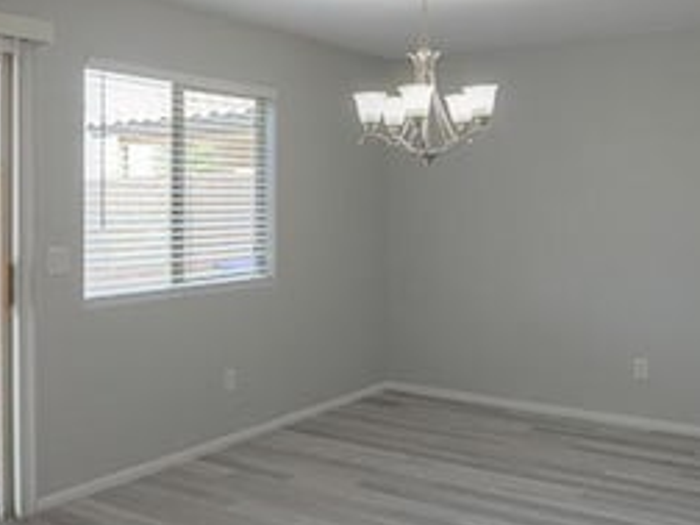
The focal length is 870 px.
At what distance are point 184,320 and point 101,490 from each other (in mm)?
962

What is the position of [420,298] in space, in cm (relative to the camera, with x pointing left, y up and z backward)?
(-49, -25, -635)

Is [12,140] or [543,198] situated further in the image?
[543,198]

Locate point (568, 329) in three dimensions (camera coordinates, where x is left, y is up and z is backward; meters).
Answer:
(-1.38, -0.41, -5.76)

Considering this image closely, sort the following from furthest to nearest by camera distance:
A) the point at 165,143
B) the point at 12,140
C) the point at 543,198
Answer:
the point at 543,198 > the point at 165,143 > the point at 12,140

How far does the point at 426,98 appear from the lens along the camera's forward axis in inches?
144

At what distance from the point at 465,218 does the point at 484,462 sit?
190cm

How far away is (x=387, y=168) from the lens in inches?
252

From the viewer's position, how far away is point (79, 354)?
160 inches

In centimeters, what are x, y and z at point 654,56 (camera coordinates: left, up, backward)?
(-183, 126, -535)

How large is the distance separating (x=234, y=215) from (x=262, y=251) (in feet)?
1.11

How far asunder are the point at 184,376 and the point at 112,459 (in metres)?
0.61

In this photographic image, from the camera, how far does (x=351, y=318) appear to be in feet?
20.0

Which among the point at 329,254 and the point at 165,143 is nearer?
the point at 165,143

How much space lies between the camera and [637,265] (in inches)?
217

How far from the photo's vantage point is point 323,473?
179 inches

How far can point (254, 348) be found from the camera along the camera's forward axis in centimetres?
519

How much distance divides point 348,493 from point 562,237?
238 cm

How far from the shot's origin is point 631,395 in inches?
220

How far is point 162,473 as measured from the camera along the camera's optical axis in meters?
4.47

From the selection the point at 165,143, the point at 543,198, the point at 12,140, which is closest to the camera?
the point at 12,140

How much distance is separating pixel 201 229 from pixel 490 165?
84.5 inches

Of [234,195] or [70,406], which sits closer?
[70,406]
